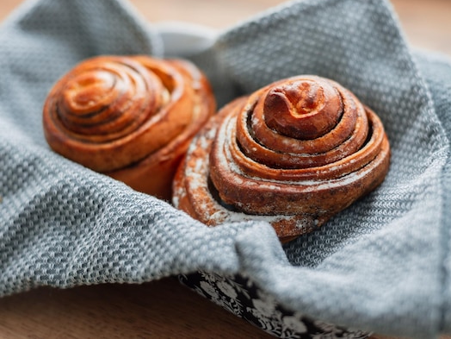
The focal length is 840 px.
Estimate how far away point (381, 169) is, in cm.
39.4
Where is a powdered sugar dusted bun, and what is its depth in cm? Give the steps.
Pixel: (283, 158)
Opposite edges: (175, 189), (383, 128)
Size in pixels = √((383 − 175)² + (189 − 128)²) = 217 px
Real size ≈ 10.0 cm
Depth = focal length × real size / size in pixels = 840 × 10.0 / 217 = 38.7 cm
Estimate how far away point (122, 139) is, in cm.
42.7
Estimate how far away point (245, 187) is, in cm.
38.3
